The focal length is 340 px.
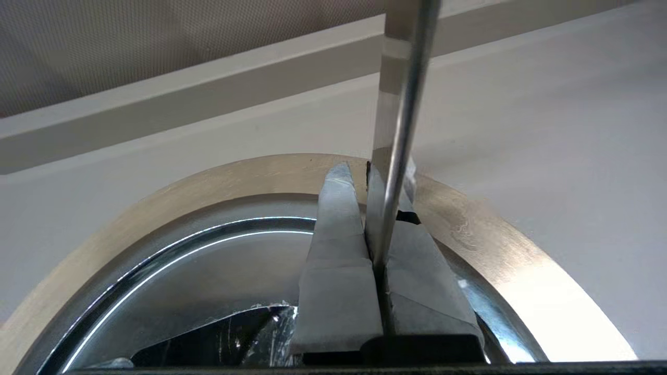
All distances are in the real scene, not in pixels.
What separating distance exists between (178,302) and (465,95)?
18.1 centimetres

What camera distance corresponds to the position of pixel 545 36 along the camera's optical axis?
0.646 feet

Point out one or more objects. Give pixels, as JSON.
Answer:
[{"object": "lid", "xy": [208, 260]}, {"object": "slanting ladle handle", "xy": [403, 78]}]

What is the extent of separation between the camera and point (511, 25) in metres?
0.193

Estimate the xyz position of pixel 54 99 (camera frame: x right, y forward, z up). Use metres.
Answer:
(-0.156, 0.185, 0.049)

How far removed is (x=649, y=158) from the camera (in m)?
0.154

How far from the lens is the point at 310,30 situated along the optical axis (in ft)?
0.613

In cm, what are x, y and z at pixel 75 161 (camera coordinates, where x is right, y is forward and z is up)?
(-14.7, 18.7, 1.5)

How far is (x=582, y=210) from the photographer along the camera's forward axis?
14.8 centimetres

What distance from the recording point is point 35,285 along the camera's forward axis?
0.160 m

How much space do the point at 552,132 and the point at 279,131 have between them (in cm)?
14.1

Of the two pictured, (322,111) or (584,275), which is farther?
(322,111)

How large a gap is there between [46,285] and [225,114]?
117 millimetres

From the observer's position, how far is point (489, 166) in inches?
6.48

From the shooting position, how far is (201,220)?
161 millimetres

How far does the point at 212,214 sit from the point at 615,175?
189 mm
